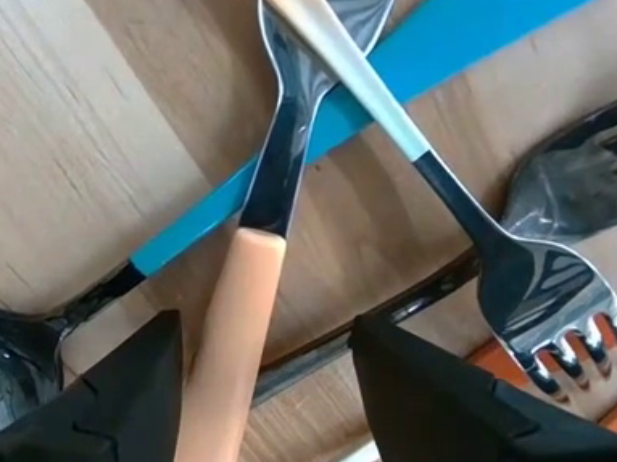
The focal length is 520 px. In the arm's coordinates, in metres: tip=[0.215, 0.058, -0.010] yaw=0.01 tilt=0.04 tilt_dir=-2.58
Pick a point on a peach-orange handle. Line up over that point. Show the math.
Peach-orange handle: pixel (221, 377)
Going straight down, the gripper lands at: (282, 316)
Gap right in the image ≈ -0.012 m
Gap up in the image ≈ -0.003 m
Image right, in the arm's axes = (cos(yaw), sin(yaw)) = (cos(0.01), sin(0.01)) = (1.000, 0.010)
Image up, in the arm's axes = (-sin(yaw), cos(yaw)) = (-0.010, 1.000)
Move = gap right × image right + gap up × image up = -0.012 × (1.000, 0.010) + (-0.003) × (-0.010, 1.000) = (-0.012, -0.003) m
Target = tip + move = (0.215, 0.058) + (-0.012, -0.003) = (0.203, 0.055) m
Length of the move = √((-0.012)² + (-0.003)²) = 0.012 m
Lined up before moving (within 0.02 m)? 0.012 < 0.02, so yes
